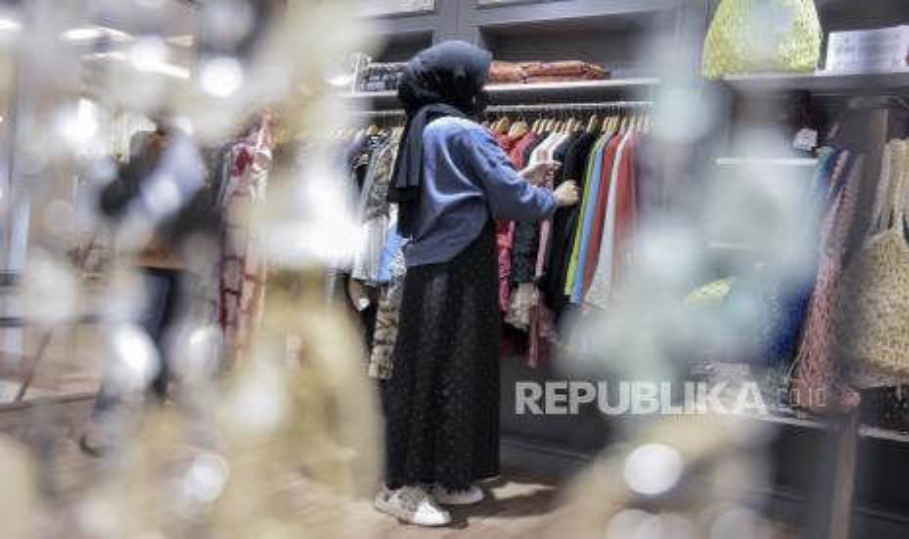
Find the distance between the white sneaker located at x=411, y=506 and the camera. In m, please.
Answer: around 3.203 metres
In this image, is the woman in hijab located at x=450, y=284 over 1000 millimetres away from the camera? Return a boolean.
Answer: true
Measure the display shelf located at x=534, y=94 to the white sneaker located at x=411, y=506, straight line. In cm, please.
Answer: around 171.1 centimetres
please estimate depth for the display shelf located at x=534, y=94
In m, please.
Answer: around 3.973 metres
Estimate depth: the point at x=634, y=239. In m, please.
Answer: around 3.485 metres
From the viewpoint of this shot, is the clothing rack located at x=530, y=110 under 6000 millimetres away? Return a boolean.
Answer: true
